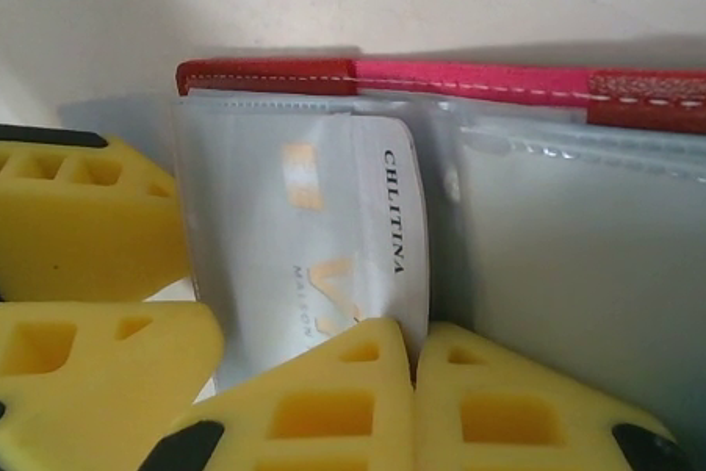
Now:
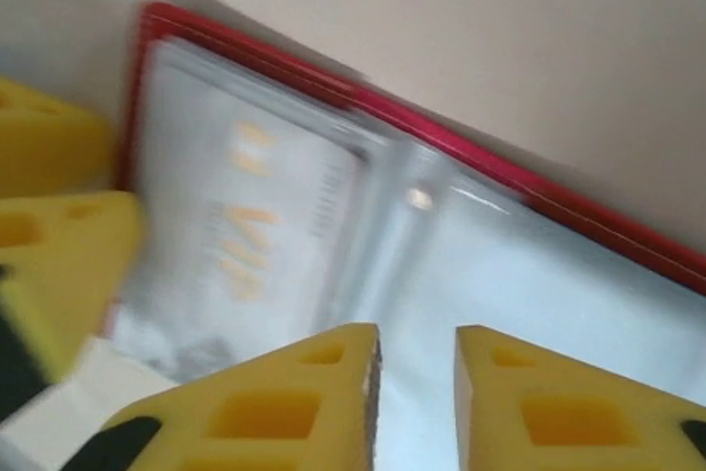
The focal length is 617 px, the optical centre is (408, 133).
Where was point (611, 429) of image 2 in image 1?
on the gripper
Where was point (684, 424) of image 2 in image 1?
on the gripper
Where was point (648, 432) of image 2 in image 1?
on the gripper
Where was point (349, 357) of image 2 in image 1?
on the gripper
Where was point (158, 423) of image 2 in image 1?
on the gripper
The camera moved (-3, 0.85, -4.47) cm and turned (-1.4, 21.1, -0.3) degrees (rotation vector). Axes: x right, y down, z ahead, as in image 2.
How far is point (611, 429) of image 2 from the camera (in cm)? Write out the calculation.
Same point in image 1: it moves with the camera, so can't triangulate
Depth by eye ~ 6.7 cm
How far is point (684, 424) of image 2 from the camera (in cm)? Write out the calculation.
Same point in image 1: it moves with the camera, so can't triangulate
Depth by eye ~ 6.3 cm
